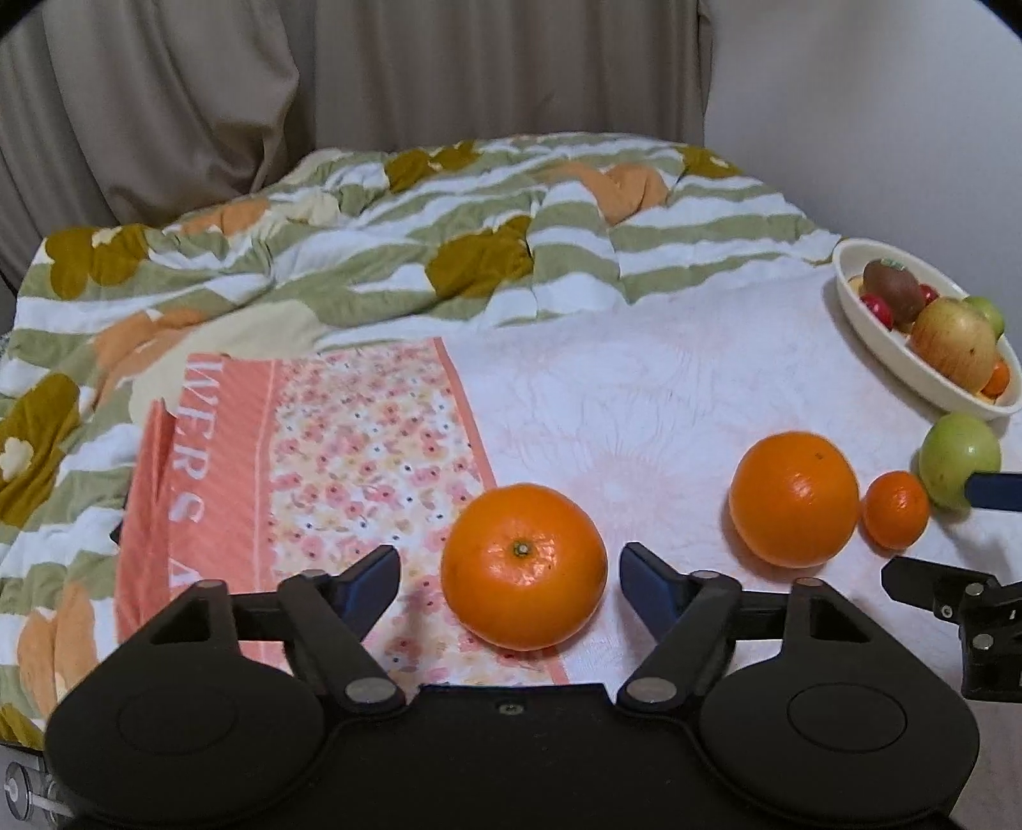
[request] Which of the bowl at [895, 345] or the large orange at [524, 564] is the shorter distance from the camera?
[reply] It's the large orange.
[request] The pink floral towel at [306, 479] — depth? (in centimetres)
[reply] Depth: 21.8 cm.
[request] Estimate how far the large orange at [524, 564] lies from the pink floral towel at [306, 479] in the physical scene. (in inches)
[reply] roughly 5.0 in
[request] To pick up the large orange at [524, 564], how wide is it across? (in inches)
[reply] My estimate is 2.3 in.
